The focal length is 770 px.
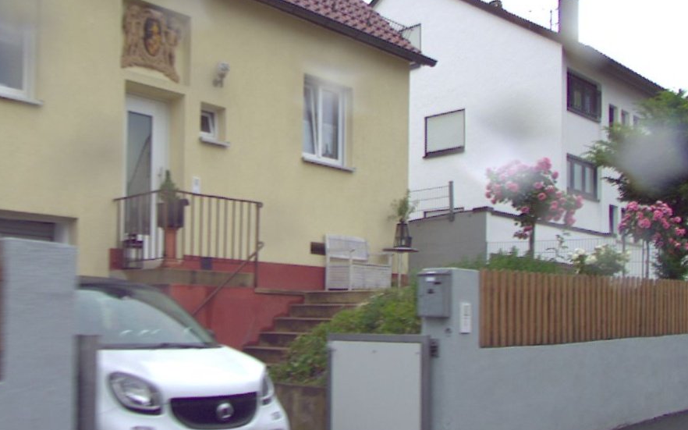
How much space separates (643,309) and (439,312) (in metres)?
4.03

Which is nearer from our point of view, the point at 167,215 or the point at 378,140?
the point at 167,215

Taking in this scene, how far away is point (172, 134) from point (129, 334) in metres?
5.73

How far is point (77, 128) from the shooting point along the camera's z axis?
9.14 meters

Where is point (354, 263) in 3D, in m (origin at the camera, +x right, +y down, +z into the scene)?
(0.14, 0.71, 12.15)

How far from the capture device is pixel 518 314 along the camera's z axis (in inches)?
288

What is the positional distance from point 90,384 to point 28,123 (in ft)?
16.5

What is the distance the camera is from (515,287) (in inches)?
285

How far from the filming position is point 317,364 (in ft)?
24.8

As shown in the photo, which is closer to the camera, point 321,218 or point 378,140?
point 321,218

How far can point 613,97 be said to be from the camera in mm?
23288

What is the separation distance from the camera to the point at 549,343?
7.69 metres

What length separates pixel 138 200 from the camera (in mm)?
9036

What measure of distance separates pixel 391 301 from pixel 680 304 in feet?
13.8

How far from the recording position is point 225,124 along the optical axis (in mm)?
11103

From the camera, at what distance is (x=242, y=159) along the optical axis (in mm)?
11222

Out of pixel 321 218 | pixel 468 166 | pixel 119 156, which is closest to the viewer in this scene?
pixel 119 156

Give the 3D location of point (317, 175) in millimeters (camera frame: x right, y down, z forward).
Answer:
(-446, -590, 12462)

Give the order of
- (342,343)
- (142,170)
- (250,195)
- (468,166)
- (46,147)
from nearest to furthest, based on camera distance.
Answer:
(342,343) < (46,147) < (142,170) < (250,195) < (468,166)

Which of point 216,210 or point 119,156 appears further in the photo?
point 216,210

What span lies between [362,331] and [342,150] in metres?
6.74

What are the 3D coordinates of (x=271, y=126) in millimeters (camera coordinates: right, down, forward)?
(-1101, -1281, 11740)

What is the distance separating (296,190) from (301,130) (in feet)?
2.91
